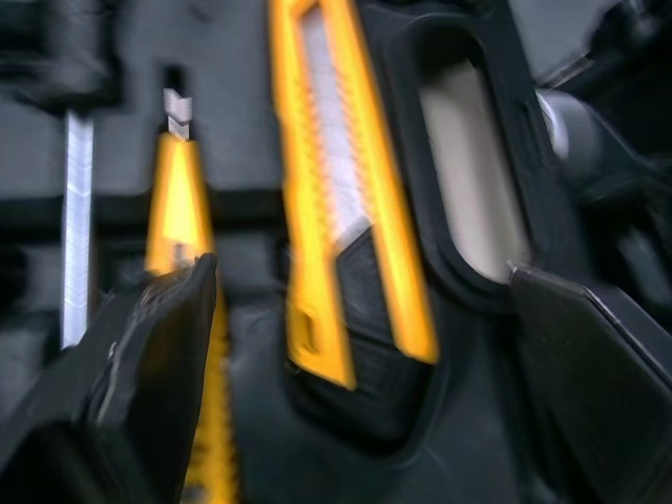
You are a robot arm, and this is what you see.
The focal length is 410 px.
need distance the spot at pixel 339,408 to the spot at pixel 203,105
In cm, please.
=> about 9.4 cm
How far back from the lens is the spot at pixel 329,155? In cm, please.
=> about 12.1 cm
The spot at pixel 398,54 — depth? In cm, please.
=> about 13.4 cm
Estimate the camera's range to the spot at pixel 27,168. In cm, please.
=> about 10.8 cm
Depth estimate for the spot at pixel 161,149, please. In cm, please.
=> about 11.5 cm
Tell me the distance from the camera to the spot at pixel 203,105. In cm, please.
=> about 12.1 cm
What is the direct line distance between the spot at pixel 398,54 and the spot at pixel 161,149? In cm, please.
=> about 8.0 cm
